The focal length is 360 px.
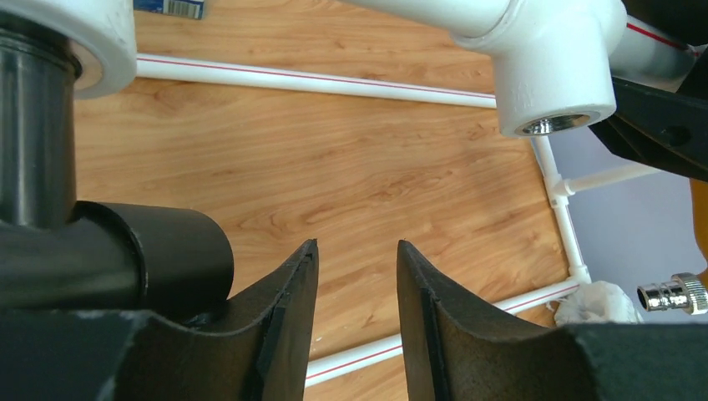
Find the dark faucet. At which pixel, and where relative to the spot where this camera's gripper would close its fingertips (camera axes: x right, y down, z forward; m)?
[33, 125], offset (-0.044, -0.028, -0.100)

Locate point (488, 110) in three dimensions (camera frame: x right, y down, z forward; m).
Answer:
(0.259, -0.190, 0.732)

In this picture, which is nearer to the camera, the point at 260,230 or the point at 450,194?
the point at 260,230

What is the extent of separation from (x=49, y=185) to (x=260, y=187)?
1.372 feet

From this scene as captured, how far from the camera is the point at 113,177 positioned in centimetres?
38.3

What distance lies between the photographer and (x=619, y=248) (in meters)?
0.734

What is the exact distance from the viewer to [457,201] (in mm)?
625

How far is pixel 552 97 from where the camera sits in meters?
0.117

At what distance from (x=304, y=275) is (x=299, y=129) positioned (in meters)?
0.427

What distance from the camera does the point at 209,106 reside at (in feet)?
1.483

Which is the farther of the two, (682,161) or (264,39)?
(264,39)

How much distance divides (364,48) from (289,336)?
0.600m

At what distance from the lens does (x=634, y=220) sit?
702mm

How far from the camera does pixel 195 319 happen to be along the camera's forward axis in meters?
0.073

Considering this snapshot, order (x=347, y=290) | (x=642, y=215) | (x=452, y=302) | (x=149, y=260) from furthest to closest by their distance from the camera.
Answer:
(x=642, y=215), (x=347, y=290), (x=452, y=302), (x=149, y=260)

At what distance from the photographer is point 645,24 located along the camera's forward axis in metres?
0.156

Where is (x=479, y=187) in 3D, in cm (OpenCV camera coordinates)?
(21.9, -3.1, 66.2)

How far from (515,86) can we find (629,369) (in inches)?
4.39
